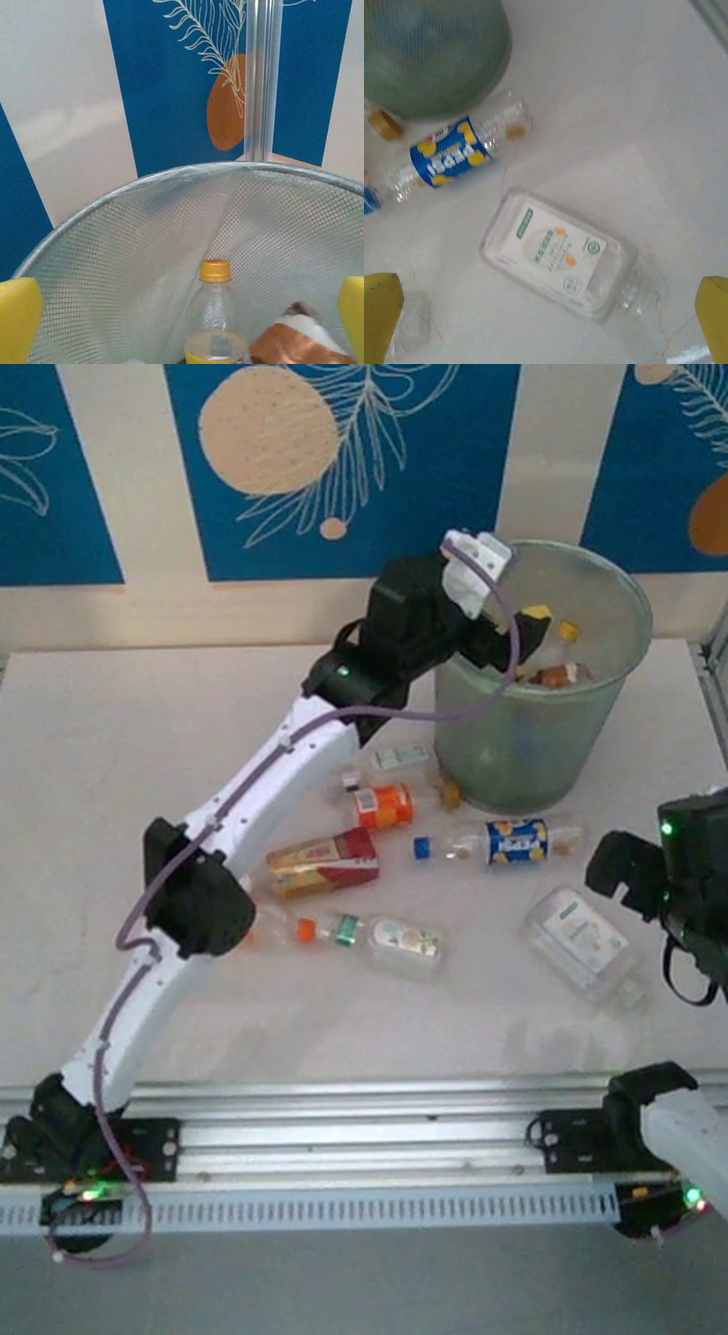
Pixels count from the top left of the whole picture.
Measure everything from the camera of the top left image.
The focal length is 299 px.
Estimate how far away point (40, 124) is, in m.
0.289
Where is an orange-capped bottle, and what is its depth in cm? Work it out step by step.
Location: (214, 311)
Edges: (186, 311), (239, 311)
Size in the image = 239 − 186 = 53 px
Actual size ≈ 5.5 cm
Distance from the camera = focal length × actual size / size in the image = 299 × 5.5 / 53 = 31.0 cm
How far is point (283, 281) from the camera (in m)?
0.288
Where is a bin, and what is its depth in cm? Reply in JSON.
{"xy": [170, 177], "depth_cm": 25.5}
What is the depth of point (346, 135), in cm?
47.0
